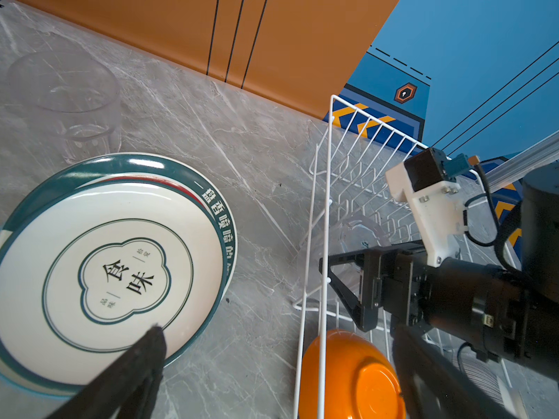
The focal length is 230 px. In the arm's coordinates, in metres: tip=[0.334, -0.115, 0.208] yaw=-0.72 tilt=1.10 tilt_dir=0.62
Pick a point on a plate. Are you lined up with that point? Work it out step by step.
Plate: at (83, 319)
Where the gripper would land if lowered straight down: (202, 361)
Offset right in the picture ≈ -0.106 m
Offset up in the picture ≈ 0.027 m
Picture right, in the arm's axes = (cos(yaw), sin(yaw)) = (cos(-0.72), sin(-0.72)) = (0.752, -0.659)
Picture up, in the arm's axes = (-sin(yaw), cos(yaw)) = (0.659, 0.752)
Move = offset right × picture right + offset up × picture up = -0.106 × (0.752, -0.659) + 0.027 × (0.659, 0.752) = (-0.062, 0.090) m
Goal = tip + move = (0.334, -0.115) + (-0.062, 0.090) = (0.272, -0.025) m
Length of the move = √((-0.062)² + 0.090²) = 0.109 m
Lined up (within 0.02 m)? 0.109 ≥ 0.02, so no
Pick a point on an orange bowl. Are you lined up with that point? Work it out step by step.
Orange bowl: at (363, 391)
Where the gripper would land if lowered straight down: (202, 361)
Offset right in the picture ≈ 0.134 m
Offset up in the picture ≈ -0.024 m
Picture right, in the arm's axes = (cos(yaw), sin(yaw)) = (cos(-0.72), sin(-0.72)) = (0.752, -0.659)
Picture up, in the arm's axes = (-sin(yaw), cos(yaw)) = (0.659, 0.752)
Move = offset right × picture right + offset up × picture up = 0.134 × (0.752, -0.659) + (-0.024) × (0.659, 0.752) = (0.085, -0.106) m
Goal = tip + move = (0.334, -0.115) + (0.085, -0.106) = (0.419, -0.221) m
Length of the move = √(0.085² + (-0.106)²) = 0.136 m
Lined up (within 0.02 m)? 0.136 ≥ 0.02, so no
